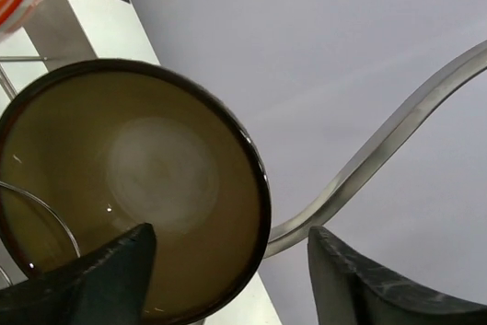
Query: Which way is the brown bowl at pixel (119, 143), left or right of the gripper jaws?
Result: left
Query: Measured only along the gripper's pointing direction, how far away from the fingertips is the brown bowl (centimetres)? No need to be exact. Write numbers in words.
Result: three centimetres
